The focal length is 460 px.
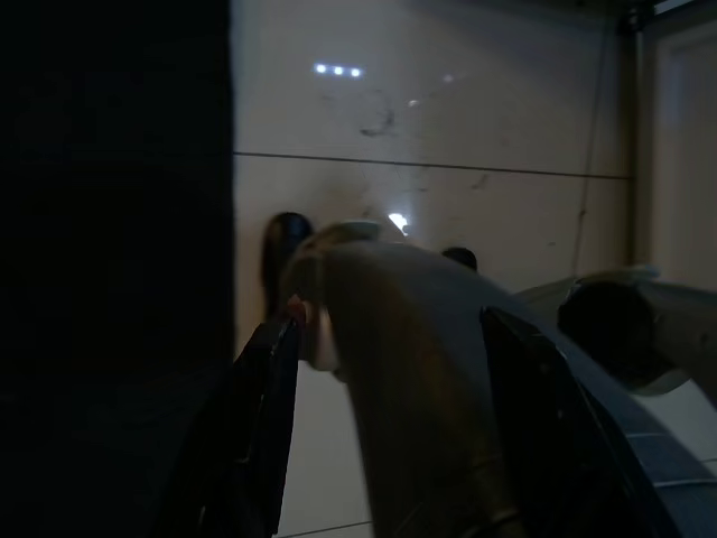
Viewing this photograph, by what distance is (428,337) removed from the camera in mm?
131

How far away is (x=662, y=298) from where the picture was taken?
1.030 ft

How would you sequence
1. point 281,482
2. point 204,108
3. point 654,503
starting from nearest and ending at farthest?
1. point 654,503
2. point 281,482
3. point 204,108

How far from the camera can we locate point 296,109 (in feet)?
1.836

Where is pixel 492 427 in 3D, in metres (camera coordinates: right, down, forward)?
(0.029, 0.035, 0.101)

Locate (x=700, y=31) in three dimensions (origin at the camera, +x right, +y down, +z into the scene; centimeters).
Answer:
(40.1, -28.0, 54.1)

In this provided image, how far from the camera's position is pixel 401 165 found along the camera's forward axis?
0.611 meters

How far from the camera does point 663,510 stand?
0.062 meters

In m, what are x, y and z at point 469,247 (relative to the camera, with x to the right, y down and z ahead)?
(0.153, -0.030, 0.650)

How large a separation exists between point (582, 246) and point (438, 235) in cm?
24.3

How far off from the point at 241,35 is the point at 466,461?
1.832ft

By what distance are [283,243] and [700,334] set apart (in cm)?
42.1

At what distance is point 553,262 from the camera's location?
690 mm

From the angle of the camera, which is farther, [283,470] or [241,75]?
[241,75]

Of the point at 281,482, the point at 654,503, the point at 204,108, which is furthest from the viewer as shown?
the point at 204,108

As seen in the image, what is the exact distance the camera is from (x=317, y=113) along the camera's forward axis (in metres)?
0.569

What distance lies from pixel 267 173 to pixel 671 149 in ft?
1.764

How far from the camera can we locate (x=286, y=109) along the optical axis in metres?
0.556

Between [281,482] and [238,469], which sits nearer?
[238,469]

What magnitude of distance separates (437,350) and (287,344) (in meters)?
0.047

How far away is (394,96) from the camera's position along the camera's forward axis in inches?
23.58

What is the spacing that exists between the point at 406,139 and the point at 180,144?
0.921 feet

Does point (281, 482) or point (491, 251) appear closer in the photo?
point (281, 482)
